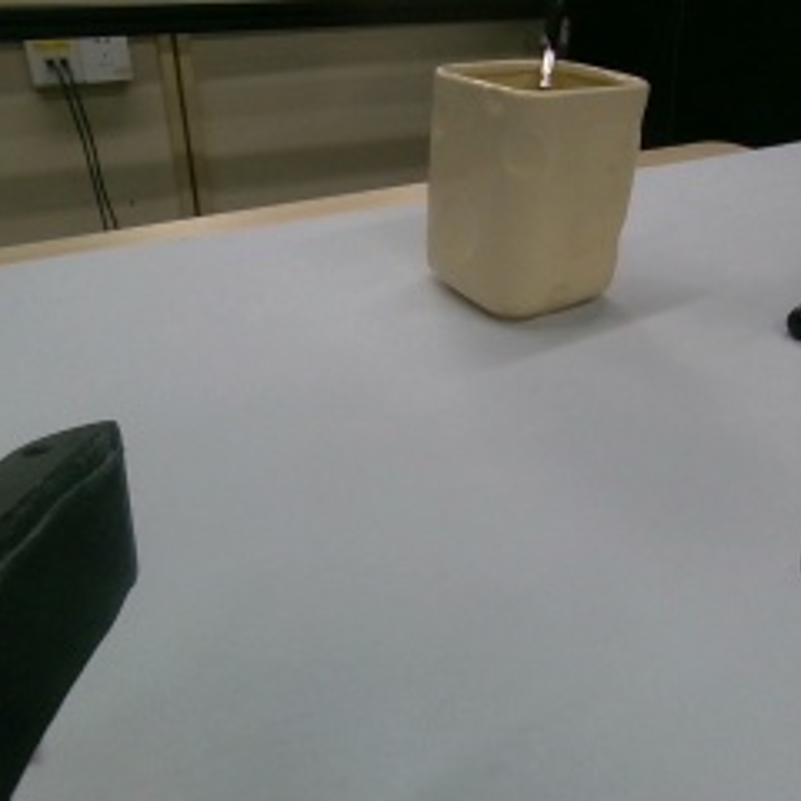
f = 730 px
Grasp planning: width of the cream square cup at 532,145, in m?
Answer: 0.097 m.
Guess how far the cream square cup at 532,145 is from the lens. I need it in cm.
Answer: 30.9 cm.
